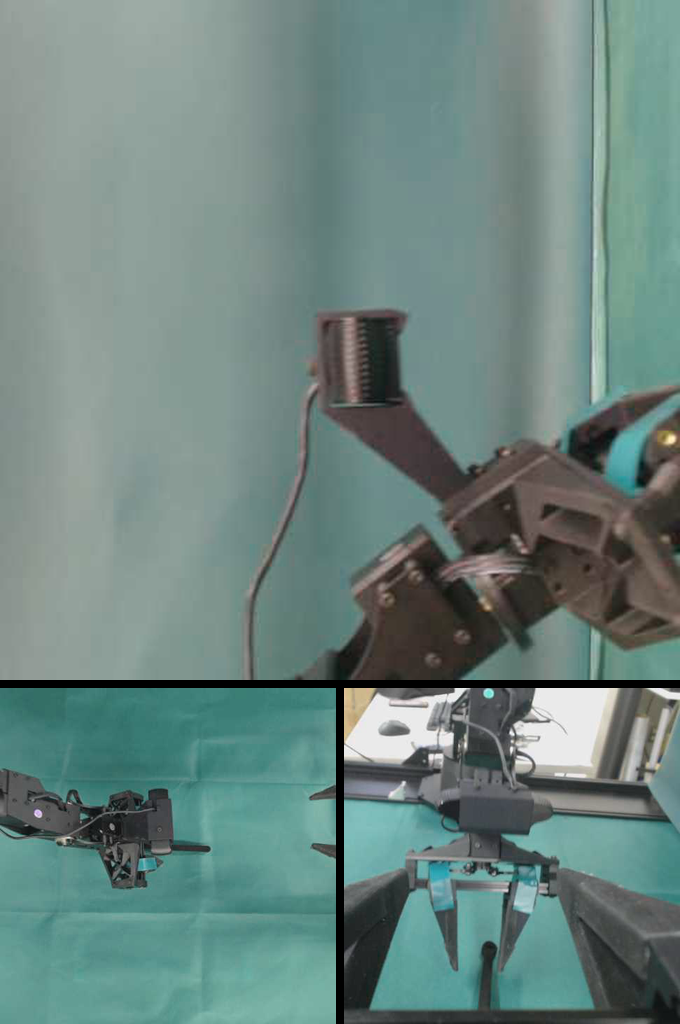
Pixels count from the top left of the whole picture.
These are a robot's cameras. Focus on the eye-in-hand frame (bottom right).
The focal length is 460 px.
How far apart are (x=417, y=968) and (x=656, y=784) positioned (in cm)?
70.9

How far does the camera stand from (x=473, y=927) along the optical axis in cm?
55.2

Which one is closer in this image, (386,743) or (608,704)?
(386,743)

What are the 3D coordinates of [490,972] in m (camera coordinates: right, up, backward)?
(-0.023, -0.124, -0.481)

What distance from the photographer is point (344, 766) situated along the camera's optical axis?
999 millimetres

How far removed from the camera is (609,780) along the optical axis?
40.54 inches

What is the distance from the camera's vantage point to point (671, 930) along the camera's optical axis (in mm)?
93

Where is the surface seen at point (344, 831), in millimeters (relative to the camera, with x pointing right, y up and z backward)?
(-281, 42, -750)

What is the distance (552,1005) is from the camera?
456 millimetres

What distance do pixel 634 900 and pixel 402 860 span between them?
596 millimetres

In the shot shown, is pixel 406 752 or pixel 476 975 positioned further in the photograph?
pixel 406 752

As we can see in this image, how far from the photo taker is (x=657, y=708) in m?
2.748

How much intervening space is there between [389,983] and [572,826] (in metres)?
0.471

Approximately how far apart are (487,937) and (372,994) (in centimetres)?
42.2

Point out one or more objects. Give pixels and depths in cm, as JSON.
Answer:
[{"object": "Velcro", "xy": [486, 979], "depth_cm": 47.1}]

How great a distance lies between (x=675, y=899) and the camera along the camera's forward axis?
649 millimetres

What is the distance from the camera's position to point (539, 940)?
1.780 ft

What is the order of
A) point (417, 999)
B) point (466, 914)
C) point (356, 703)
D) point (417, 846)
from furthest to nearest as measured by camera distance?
point (356, 703) > point (417, 846) > point (466, 914) > point (417, 999)
